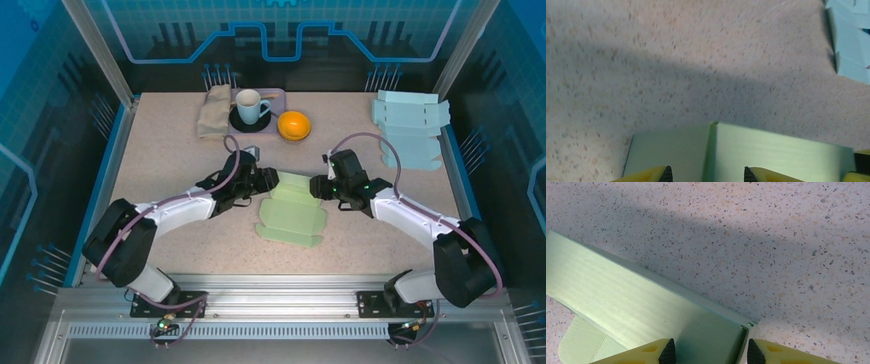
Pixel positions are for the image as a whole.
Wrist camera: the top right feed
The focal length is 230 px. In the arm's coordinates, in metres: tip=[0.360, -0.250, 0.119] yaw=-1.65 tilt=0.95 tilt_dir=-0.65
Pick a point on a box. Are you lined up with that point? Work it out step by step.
Box: pixel (775, 153)
Where the gripper would land, going straight down: (686, 175)
Gap right in the image ≈ 0.053 m
Gap up in the image ≈ 0.010 m
Image right, in the arm's axes = (cos(yaw), sin(yaw)) = (cos(-1.65), sin(-1.65)) = (-0.079, -0.997)
Image up, in the arm's axes = (-sin(yaw), cos(yaw)) = (0.997, -0.079)
Move = gap right × image right + gap up × image up = 0.053 × (-0.079, -0.997) + 0.010 × (0.997, -0.079) = (0.006, -0.054) m
Goal = tip + move = (0.360, -0.250) + (0.006, -0.054) = (0.366, -0.304) m
Length of the move = √(0.006² + (-0.054)²) = 0.054 m
Lined up (within 0.02 m)? 0.054 ≥ 0.02, so no
